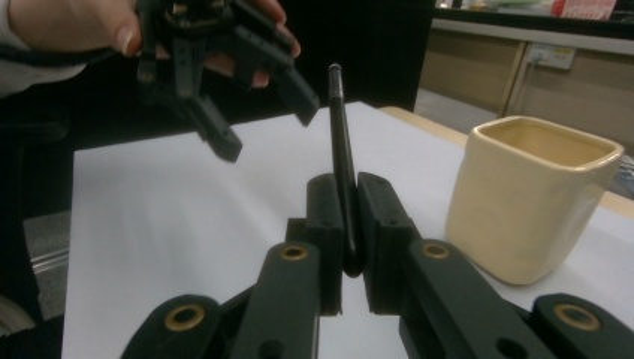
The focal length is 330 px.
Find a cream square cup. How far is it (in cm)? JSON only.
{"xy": [537, 171], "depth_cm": 20.8}
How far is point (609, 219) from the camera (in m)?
0.339
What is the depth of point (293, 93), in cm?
24.1
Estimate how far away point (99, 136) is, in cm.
80.3
